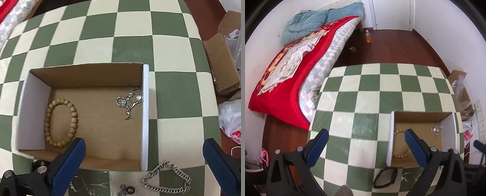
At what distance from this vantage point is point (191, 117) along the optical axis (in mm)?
202

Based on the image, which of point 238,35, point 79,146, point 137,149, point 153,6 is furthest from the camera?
point 238,35

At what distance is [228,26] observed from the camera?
50.1 cm

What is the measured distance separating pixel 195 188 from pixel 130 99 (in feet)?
0.595

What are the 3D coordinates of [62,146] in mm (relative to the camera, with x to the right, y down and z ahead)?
(-100, 80, 214)

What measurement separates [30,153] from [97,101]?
13.5 centimetres

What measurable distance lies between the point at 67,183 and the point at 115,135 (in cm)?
14.0

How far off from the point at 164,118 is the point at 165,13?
0.234 meters

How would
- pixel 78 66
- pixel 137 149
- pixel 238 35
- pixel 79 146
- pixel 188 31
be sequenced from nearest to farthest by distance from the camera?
pixel 79 146, pixel 78 66, pixel 137 149, pixel 188 31, pixel 238 35

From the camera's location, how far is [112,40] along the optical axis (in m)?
0.261

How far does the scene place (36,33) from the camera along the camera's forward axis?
1.015ft

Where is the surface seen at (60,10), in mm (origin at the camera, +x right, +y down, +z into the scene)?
(-183, -246, 323)

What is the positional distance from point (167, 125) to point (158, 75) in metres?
0.084

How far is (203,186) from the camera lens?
6.55 inches

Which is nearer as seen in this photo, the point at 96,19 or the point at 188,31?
the point at 188,31

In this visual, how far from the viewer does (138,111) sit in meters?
0.215

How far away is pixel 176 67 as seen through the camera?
0.229 meters

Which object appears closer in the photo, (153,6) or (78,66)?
(78,66)

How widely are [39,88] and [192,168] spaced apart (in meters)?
0.278

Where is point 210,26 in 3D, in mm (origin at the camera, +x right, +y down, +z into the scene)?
(618, -522, 767)

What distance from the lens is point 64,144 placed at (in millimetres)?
213

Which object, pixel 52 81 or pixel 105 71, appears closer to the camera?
pixel 105 71

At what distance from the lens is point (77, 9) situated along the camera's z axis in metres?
0.310
